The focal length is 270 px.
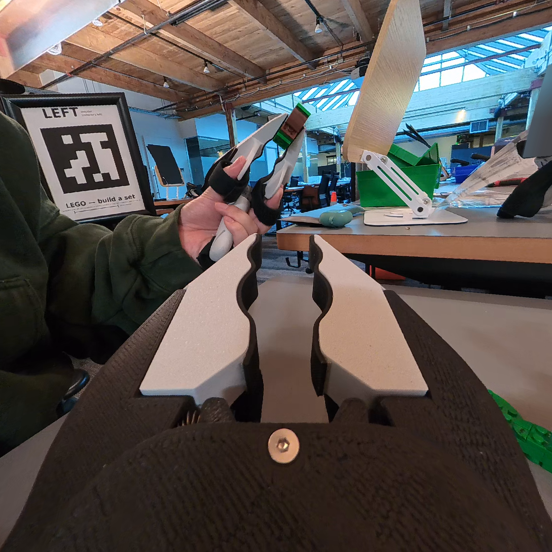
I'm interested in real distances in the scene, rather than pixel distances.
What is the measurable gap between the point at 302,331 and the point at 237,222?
0.472 ft

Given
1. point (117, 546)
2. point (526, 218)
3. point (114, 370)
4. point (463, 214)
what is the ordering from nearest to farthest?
point (117, 546), point (114, 370), point (526, 218), point (463, 214)

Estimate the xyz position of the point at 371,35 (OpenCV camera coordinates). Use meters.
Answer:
(1.744, -4.365, 4.498)

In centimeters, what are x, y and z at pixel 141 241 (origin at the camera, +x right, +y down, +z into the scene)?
(-14.9, -4.1, 30.2)

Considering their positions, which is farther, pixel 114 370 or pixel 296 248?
pixel 296 248

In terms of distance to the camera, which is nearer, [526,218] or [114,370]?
[114,370]

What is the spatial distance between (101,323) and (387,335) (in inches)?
13.84

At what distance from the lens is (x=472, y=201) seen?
64.4 centimetres

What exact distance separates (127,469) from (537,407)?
256mm

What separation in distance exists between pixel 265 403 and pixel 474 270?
1.113ft

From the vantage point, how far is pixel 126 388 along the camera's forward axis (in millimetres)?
67

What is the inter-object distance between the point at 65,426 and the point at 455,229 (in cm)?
46.2

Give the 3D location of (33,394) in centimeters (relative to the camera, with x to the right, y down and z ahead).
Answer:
(-19.5, 9.5, 23.2)

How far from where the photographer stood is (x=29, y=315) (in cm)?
25.3

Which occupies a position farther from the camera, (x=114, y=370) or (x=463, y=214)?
(x=463, y=214)

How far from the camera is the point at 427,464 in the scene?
0.049 metres

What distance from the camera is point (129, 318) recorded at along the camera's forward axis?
0.331 m

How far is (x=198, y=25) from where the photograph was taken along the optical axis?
13.622 feet

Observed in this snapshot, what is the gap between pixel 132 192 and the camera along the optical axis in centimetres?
72.6

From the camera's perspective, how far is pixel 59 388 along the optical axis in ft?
0.827

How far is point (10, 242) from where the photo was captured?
10.02 inches

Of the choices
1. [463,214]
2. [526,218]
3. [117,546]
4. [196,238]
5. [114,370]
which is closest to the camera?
[117,546]

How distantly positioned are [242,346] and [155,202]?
2.605 meters
